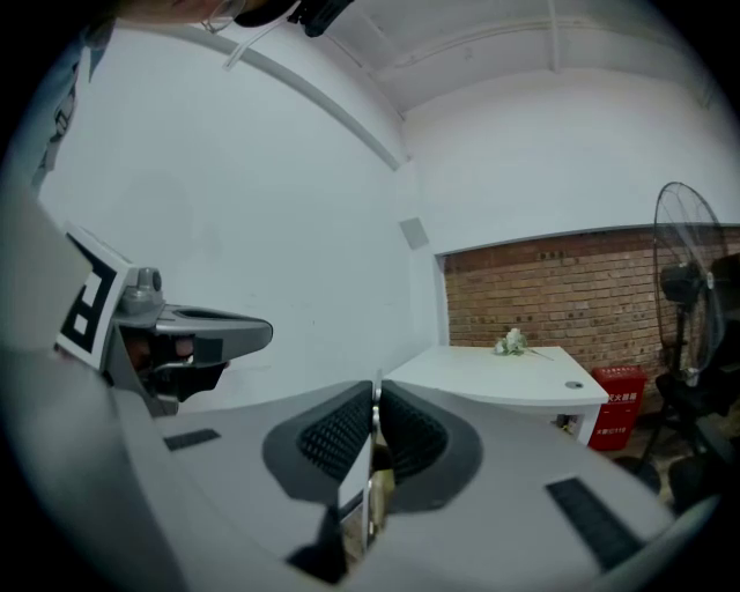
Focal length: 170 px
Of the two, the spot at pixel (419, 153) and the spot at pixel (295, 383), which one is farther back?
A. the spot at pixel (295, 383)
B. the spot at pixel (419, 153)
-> B.
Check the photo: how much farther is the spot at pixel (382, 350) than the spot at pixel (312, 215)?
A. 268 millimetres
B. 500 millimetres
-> A.
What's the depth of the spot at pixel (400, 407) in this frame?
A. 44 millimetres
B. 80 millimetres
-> B.
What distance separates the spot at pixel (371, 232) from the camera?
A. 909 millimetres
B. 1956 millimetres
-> A.
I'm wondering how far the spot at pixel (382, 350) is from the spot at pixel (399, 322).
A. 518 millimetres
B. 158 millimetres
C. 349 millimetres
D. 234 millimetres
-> D.
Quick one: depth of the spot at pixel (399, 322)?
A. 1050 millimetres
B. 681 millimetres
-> A.
